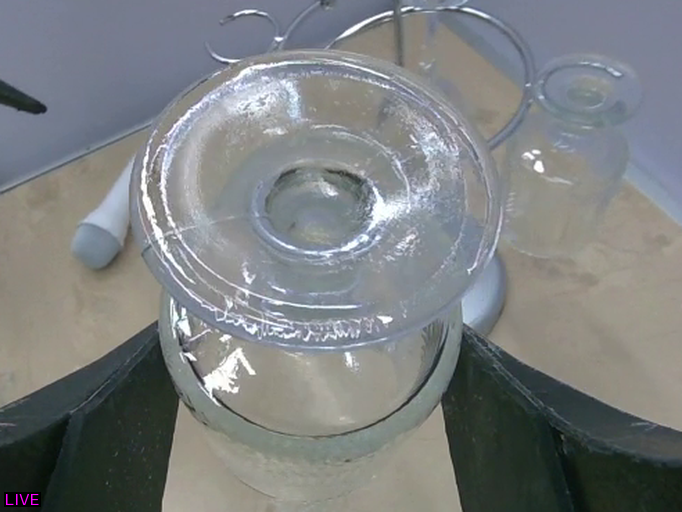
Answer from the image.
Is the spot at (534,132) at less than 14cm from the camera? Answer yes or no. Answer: No
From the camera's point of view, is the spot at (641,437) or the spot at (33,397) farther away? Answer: spot at (33,397)
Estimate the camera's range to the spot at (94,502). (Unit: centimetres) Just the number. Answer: 8.9
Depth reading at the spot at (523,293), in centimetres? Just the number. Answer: 49.2
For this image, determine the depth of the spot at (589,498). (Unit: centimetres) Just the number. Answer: 6.3
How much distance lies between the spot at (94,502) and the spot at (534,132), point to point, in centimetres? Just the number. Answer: 29.0
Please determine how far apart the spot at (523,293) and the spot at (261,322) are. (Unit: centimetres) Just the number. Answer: 45.0
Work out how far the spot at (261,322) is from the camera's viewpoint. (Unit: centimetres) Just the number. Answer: 7.7
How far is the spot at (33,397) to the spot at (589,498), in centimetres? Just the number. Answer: 8.6
